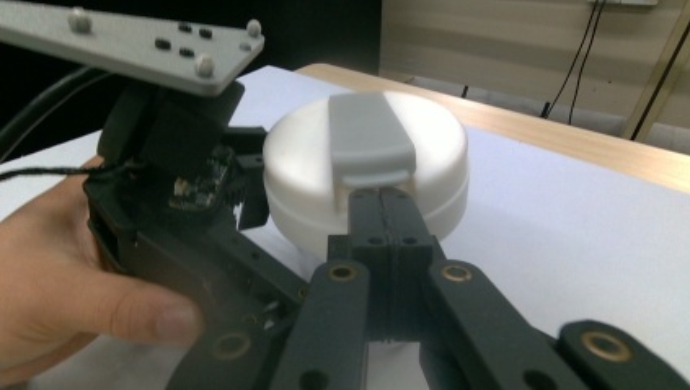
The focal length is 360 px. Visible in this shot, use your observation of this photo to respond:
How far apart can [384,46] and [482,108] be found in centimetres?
130.1

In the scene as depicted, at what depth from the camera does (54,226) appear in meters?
0.14

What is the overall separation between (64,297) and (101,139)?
0.181ft

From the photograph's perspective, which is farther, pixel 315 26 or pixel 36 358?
pixel 315 26

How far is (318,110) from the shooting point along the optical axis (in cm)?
14.9

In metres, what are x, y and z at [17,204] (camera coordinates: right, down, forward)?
(-0.292, 0.009, 0.313)

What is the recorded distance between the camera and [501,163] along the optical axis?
1.022 ft

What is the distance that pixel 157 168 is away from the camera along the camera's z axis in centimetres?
13.1

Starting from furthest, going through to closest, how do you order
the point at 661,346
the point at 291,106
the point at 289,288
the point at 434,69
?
the point at 434,69, the point at 291,106, the point at 661,346, the point at 289,288

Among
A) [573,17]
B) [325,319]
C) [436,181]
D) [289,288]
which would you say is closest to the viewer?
[325,319]

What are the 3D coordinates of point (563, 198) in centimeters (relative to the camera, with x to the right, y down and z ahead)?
(16.9, 0.3, 27.2)

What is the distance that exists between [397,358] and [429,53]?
152.4 cm

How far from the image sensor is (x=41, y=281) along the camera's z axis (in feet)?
0.40

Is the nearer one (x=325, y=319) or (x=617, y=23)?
(x=325, y=319)

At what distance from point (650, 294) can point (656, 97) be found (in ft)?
4.28

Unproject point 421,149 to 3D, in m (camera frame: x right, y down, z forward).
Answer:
(0.024, -0.014, 0.110)

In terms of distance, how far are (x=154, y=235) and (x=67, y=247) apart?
0.152ft

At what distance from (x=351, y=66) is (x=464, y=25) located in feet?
1.59

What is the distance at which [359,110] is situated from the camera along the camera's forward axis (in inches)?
5.42

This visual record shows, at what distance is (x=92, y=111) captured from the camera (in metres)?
0.66

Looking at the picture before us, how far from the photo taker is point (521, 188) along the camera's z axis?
285 mm

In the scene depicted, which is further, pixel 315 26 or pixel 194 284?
pixel 315 26

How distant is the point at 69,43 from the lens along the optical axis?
3.56 inches
